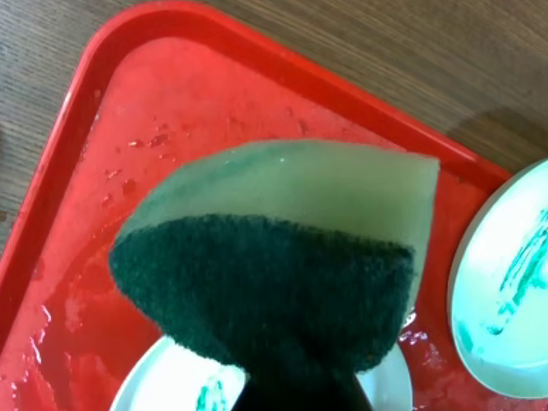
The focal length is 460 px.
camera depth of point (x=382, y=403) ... 29.5 cm
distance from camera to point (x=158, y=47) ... 23.6 cm
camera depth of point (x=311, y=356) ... 7.3 cm
